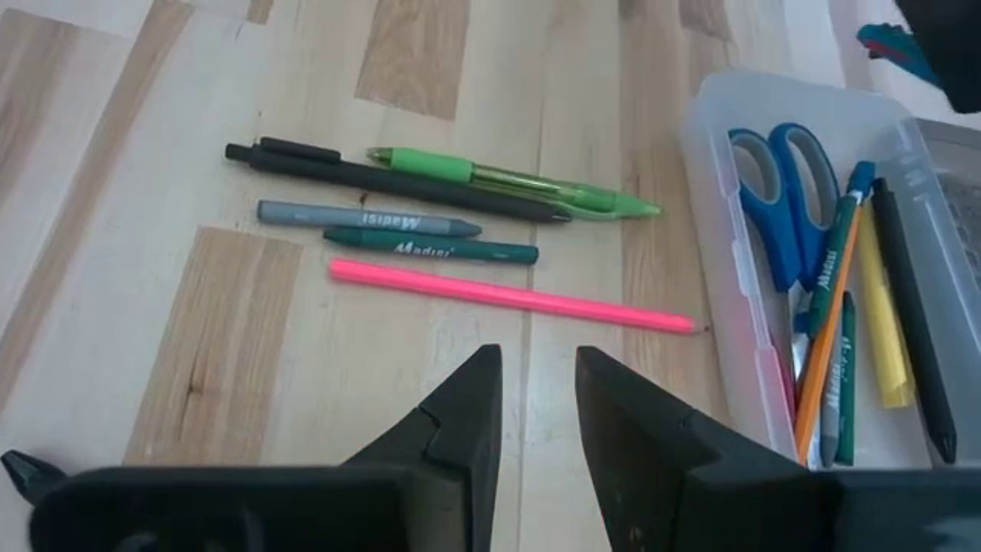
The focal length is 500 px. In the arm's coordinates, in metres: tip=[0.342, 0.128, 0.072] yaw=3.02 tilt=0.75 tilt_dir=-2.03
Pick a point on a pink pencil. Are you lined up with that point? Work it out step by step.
Pink pencil: pixel (353, 270)
Spot straight below the gripper: (450, 404)
Offset right in the image ≈ -0.041 m
Offset up in the image ≈ 0.048 m
Image right, in the arm's axes = (cos(yaw), sin(yaw)) = (cos(3.02), sin(3.02)) = (-0.993, 0.121)
Image up, in the arm's axes = (-sin(yaw), cos(yaw)) = (-0.121, -0.993)
Move = offset right × image right + offset up × image up = -0.041 × (-0.993, 0.121) + 0.048 × (-0.121, -0.993) = (0.035, -0.053) m
Target = tip + move = (0.342, 0.128) + (0.035, -0.053) = (0.377, 0.075) m
Length of the move = √(0.035² + (-0.053)²) = 0.064 m
Lined up (within 0.02 m)? 0.064 ≥ 0.02, so no
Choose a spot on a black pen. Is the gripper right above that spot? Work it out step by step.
Black pen: pixel (278, 155)
Spot straight below the gripper: (450, 404)
Offset right in the image ≈ -0.075 m
Offset up in the image ≈ 0.095 m
Image right, in the arm's axes = (cos(yaw), sin(yaw)) = (cos(3.02), sin(3.02)) = (-0.993, 0.121)
Image up, in the arm's axes = (-sin(yaw), cos(yaw)) = (-0.121, -0.993)
Move = offset right × image right + offset up × image up = -0.075 × (-0.993, 0.121) + 0.095 × (-0.121, -0.993) = (0.063, -0.103) m
Target = tip + move = (0.342, 0.128) + (0.063, -0.103) = (0.405, 0.025) m
Length of the move = √(0.063² + (-0.103)²) = 0.121 m
Lined up (within 0.02 m)? 0.121 ≥ 0.02, so no
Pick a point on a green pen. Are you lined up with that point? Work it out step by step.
Green pen: pixel (593, 204)
Spot straight below the gripper: (450, 404)
Offset right in the image ≈ 0.065 m
Offset up in the image ≈ 0.093 m
Image right, in the arm's axes = (cos(yaw), sin(yaw)) = (cos(3.02), sin(3.02)) = (-0.993, 0.121)
Image up, in the arm's axes = (-sin(yaw), cos(yaw)) = (-0.121, -0.993)
Move = offset right × image right + offset up × image up = 0.065 × (-0.993, 0.121) + 0.093 × (-0.121, -0.993) = (-0.076, -0.084) m
Target = tip + move = (0.342, 0.128) + (-0.076, -0.084) = (0.266, 0.044) m
Length of the move = √((-0.076)² + (-0.084)²) = 0.113 m
Lined up (within 0.02 m)? 0.113 ≥ 0.02, so no
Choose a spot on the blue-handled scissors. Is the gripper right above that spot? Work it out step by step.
Blue-handled scissors: pixel (791, 224)
Spot straight below the gripper: (450, 404)
Offset right in the image ≈ 0.175 m
Offset up in the image ≈ 0.094 m
Image right, in the arm's axes = (cos(yaw), sin(yaw)) = (cos(3.02), sin(3.02)) = (-0.993, 0.121)
Image up, in the arm's axes = (-sin(yaw), cos(yaw)) = (-0.121, -0.993)
Move = offset right × image right + offset up × image up = 0.175 × (-0.993, 0.121) + 0.094 × (-0.121, -0.993) = (-0.185, -0.072) m
Target = tip + move = (0.342, 0.128) + (-0.185, -0.072) = (0.157, 0.056) m
Length of the move = √((-0.185)² + (-0.072)²) = 0.199 m
Lined up (within 0.02 m)? 0.199 ≥ 0.02, so no
